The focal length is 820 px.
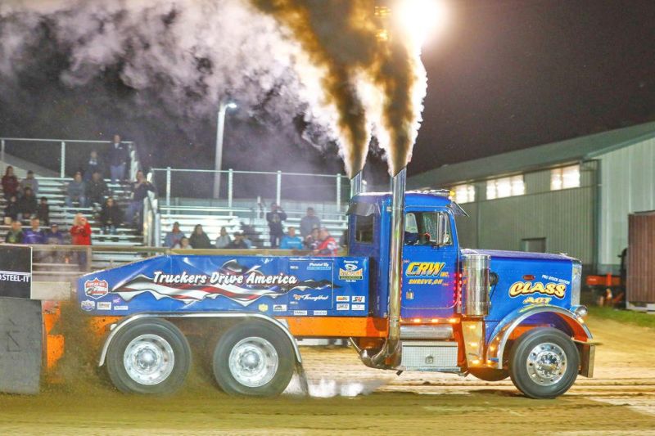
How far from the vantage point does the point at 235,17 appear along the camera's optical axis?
1202 centimetres

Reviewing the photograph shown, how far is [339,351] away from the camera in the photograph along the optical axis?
1605 cm

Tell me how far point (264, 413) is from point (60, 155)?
15222 millimetres

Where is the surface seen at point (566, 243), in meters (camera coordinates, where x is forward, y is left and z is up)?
(34.31, -10.00, -1.06)

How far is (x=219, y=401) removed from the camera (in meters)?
10.3

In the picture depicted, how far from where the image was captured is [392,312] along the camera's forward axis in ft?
35.2

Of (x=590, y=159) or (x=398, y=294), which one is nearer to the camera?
(x=398, y=294)

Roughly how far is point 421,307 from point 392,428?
243 cm

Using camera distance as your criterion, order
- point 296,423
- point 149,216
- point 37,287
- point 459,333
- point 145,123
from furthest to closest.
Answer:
point 145,123 > point 149,216 > point 37,287 > point 459,333 > point 296,423

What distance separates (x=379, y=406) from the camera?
408 inches

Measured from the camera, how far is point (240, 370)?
34.6 feet

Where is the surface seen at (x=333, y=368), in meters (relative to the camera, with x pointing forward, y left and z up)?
(13.85, -0.10, -2.54)

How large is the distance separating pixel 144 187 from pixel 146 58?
7293mm

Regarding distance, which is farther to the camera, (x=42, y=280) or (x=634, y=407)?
(x=42, y=280)

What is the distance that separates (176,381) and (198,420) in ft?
4.65

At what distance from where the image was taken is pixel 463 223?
42344 mm

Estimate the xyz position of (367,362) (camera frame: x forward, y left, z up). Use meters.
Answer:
(11.50, -0.56, -2.03)

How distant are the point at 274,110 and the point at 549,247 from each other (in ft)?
79.8

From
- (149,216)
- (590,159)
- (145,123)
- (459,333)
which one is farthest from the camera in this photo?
(590,159)

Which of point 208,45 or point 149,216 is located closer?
point 208,45

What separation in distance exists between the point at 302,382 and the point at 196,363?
1.63 meters

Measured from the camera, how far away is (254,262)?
10.8 m

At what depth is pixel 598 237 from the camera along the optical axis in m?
32.2
